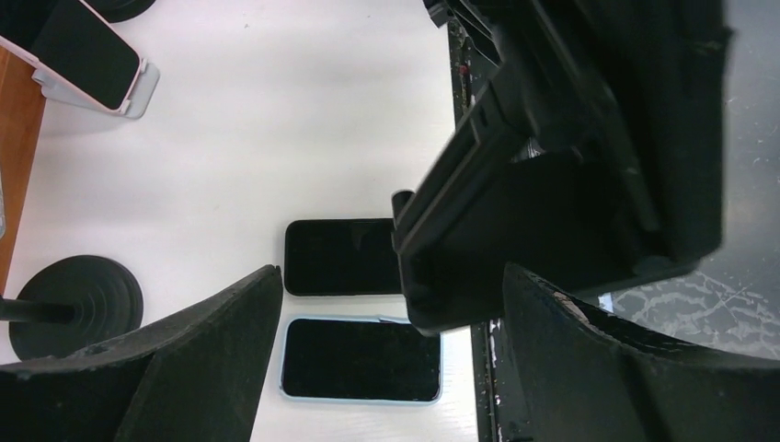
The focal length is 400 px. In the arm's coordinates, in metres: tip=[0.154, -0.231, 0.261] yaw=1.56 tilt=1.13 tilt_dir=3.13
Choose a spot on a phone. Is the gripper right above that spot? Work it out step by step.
Phone: at (356, 359)
Where the gripper would land: (391, 276)
Offset right in the image: about -0.034 m
Offset up in the image: about -0.050 m
Image right, in the arm's axes = (cos(yaw), sin(yaw)) = (cos(1.56), sin(1.56)) = (0.011, 1.000)
Image up, in the arm's axes = (-sin(yaw), cos(yaw)) = (-1.000, 0.011)
Move = offset right * image right + offset up * image up = -0.034 * (0.011, 1.000) + (-0.050) * (-1.000, 0.011) = (0.050, -0.035) m
Target = tip + move = (0.154, -0.231) + (0.050, -0.035) = (0.204, -0.266) m
Distance to move = sqrt(0.050^2 + (-0.035)^2) = 0.061 m
Lined up (within 0.02 m)? 0.061 >= 0.02, so no
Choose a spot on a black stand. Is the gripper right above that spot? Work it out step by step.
Black stand: at (76, 308)
Where the gripper would land: (391, 276)
Offset right in the image: about -0.292 m
Offset up in the image: about -0.004 m
Image right, in the arm's axes = (cos(yaw), sin(yaw)) = (cos(1.56), sin(1.56)) = (0.011, 1.000)
Image up, in the arm's axes = (-sin(yaw), cos(yaw)) = (-1.000, 0.011)
Move = offset right * image right + offset up * image up = -0.292 * (0.011, 1.000) + (-0.004) * (-1.000, 0.011) = (0.001, -0.292) m
Target = tip + move = (0.154, -0.231) + (0.001, -0.292) = (0.155, -0.523) m
Distance to move = sqrt(0.001^2 + (-0.292)^2) = 0.292 m
Lined up (within 0.02 m)? 0.292 >= 0.02, so no
